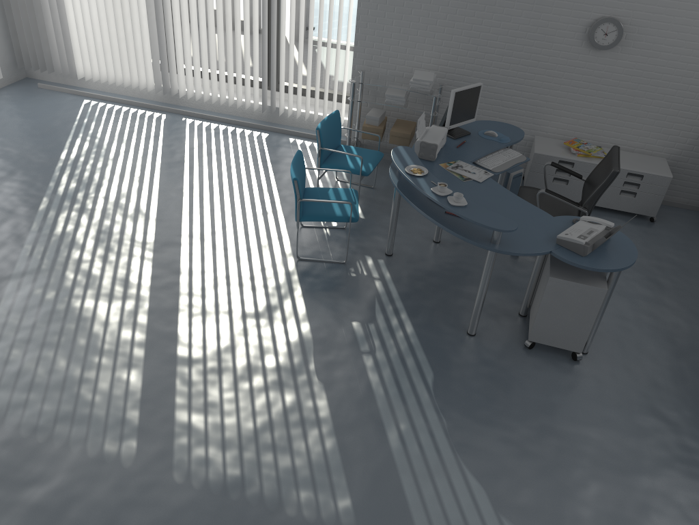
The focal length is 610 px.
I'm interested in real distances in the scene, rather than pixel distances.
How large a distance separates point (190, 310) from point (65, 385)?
93cm

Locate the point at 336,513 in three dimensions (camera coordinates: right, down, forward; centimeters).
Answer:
(-6, 124, 300)

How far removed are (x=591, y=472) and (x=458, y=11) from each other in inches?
164

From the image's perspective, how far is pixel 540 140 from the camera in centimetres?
589

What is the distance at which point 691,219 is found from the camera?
584 centimetres

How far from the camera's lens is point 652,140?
18.9 ft

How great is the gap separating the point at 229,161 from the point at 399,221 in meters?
1.89

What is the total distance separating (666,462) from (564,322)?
3.21 ft

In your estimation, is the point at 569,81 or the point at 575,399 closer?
the point at 575,399

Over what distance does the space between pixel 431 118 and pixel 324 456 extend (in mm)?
3577

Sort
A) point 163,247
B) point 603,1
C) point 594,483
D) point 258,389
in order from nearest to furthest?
point 594,483
point 258,389
point 163,247
point 603,1

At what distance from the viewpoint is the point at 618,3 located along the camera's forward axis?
5.23 metres

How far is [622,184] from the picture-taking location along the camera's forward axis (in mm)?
5604

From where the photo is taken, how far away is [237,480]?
3110 mm

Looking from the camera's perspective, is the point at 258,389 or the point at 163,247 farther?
the point at 163,247

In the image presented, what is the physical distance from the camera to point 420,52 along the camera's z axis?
5.89 metres

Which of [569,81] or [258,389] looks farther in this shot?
[569,81]

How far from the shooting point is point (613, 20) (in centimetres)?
527

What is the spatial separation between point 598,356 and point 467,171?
1.60 metres

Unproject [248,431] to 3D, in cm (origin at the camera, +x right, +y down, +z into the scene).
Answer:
(-56, 94, 337)

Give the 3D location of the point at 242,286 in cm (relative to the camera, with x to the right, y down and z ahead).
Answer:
(-78, 18, 442)

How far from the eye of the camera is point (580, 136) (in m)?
5.93

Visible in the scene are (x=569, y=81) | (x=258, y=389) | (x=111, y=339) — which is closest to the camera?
(x=258, y=389)
